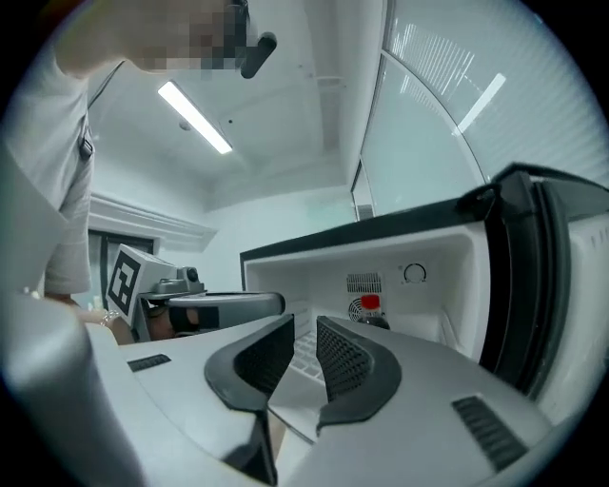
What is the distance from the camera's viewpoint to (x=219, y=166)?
7.732 ft

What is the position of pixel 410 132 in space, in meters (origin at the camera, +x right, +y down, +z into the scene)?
(0.532, -0.559, 0.521)

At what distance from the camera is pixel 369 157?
1157mm

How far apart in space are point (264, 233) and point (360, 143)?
6.297 feet

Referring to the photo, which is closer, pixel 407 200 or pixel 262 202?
pixel 407 200

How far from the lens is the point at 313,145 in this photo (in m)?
2.231

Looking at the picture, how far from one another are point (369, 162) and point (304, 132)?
4.662 ft

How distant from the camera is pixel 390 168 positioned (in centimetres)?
83.7

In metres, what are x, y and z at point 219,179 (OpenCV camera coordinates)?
(-1.860, -1.384, 2.694)

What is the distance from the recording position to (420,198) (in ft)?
1.968

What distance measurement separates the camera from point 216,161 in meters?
2.194

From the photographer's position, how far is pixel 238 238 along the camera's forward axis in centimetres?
248.6

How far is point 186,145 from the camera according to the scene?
1643 mm

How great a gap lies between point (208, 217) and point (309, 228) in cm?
216.1

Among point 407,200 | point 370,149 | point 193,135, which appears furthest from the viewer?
point 193,135

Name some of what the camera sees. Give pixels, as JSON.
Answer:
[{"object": "drink", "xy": [372, 307]}]

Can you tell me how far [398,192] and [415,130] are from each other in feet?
1.309

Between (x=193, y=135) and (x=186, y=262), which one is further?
(x=186, y=262)
